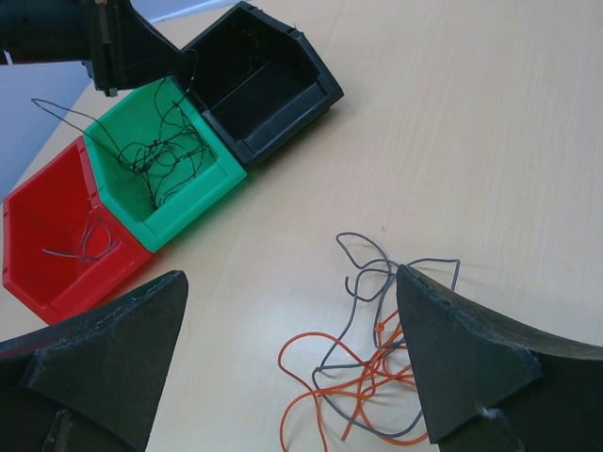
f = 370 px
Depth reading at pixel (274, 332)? About 29.0 cm
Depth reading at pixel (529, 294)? About 23.1 cm
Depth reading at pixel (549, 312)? About 22.2 cm
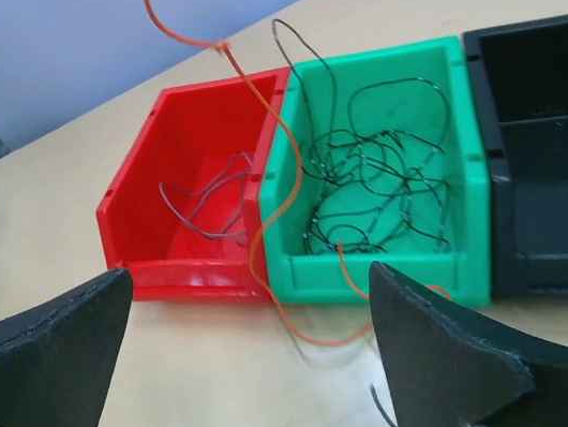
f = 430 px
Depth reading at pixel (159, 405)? About 26.2 cm
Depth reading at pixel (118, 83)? About 62.0 cm
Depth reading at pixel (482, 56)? About 27.3 cm
